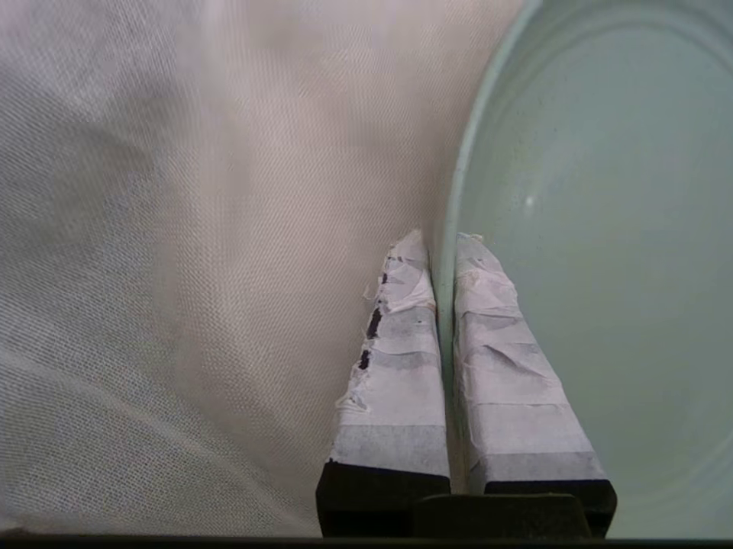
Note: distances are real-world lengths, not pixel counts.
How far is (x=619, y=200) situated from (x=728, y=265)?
0.197 feet

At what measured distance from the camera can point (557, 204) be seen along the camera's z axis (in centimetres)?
17.3

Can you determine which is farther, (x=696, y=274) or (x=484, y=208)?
(x=696, y=274)

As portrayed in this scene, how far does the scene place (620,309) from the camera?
18.5cm

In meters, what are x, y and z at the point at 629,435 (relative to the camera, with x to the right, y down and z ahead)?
(0.102, 0.062, 0.184)

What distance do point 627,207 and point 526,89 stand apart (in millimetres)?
61

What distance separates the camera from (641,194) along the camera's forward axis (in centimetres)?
18.1

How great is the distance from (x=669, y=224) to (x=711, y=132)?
0.128 ft

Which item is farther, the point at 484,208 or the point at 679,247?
the point at 679,247

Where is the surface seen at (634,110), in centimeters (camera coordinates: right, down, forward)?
(9.8, -6.0, 17.5)

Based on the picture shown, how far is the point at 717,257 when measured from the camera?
0.192 meters

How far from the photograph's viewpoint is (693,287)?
0.627ft

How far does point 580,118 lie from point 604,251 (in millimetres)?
49

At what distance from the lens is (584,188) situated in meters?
0.175

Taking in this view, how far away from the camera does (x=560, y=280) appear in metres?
0.177

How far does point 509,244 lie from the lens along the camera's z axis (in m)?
0.167

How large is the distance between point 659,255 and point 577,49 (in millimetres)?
84

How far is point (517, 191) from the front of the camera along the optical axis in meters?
0.166

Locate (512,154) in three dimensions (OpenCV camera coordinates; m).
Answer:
(0.049, -0.040, 0.162)
